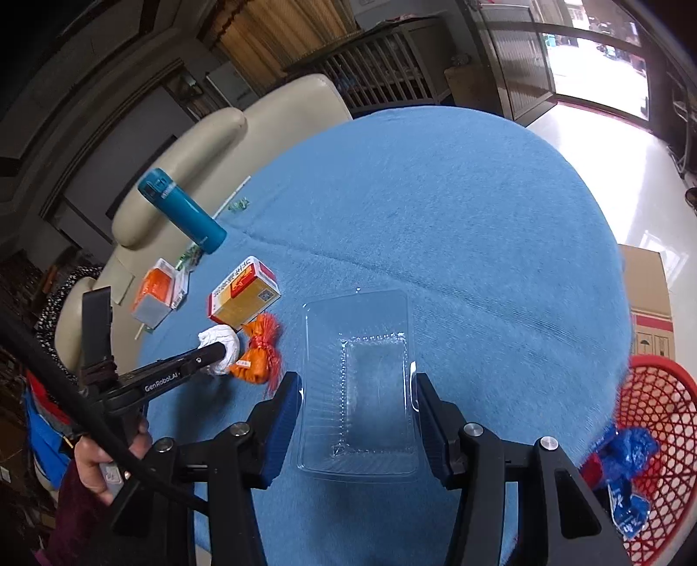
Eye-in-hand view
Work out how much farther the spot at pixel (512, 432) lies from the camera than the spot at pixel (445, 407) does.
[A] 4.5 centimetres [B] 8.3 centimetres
A
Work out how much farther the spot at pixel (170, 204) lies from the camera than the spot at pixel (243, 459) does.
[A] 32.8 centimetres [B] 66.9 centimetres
A
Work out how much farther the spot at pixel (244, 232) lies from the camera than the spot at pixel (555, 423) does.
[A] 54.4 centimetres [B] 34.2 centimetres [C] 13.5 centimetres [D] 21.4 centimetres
B
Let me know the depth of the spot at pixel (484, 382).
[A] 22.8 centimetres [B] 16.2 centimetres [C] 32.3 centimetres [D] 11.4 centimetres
B
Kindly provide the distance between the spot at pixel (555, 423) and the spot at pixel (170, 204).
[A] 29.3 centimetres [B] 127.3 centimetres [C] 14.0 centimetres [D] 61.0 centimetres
D
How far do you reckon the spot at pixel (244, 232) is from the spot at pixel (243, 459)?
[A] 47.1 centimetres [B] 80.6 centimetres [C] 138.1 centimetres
A
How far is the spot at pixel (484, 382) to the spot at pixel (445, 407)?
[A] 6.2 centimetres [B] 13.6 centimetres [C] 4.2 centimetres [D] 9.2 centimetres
D
